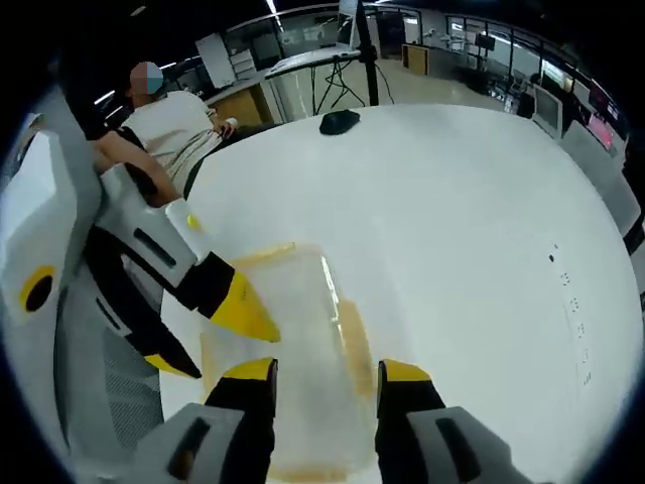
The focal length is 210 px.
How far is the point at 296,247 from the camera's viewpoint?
25.7 cm

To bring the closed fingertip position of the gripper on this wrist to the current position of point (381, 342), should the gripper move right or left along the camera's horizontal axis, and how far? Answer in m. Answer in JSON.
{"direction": "right", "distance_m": 0.043}

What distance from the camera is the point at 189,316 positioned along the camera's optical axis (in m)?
0.237

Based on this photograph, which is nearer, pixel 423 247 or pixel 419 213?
pixel 423 247

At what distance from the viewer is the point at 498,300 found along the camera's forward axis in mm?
174

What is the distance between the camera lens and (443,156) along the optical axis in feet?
0.982

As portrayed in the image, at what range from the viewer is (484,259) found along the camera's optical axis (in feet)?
0.661

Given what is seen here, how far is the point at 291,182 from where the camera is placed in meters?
0.323

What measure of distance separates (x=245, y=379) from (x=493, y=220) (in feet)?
1.063

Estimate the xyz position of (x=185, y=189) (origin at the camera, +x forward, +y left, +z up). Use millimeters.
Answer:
(650, 521, 256)

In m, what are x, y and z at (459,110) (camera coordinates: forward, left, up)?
(0.398, -0.378, 0.410)

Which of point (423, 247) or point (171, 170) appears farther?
point (171, 170)

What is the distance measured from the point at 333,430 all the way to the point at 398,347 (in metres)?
0.103

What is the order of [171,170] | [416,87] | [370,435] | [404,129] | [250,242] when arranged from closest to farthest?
[370,435], [250,242], [404,129], [171,170], [416,87]

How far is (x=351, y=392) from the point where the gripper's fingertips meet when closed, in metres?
0.082

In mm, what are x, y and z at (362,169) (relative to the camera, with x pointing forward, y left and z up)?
(309, -60, 136)

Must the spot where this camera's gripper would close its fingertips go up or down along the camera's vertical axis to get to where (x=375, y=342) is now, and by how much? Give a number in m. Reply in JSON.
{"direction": "down", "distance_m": 0.026}

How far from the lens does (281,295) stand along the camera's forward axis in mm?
229

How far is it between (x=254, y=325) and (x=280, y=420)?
13.3 centimetres

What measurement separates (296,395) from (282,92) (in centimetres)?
188.7

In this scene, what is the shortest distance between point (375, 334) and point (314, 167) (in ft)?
0.886

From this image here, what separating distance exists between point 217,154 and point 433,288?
21.74 inches

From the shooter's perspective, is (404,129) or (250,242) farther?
(404,129)

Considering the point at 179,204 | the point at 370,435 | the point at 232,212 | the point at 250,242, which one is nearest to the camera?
the point at 179,204

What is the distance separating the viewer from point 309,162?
34.1 centimetres

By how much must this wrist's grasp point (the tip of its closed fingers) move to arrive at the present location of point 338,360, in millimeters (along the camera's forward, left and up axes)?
(57, -2, -43)

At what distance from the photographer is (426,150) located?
0.313 m
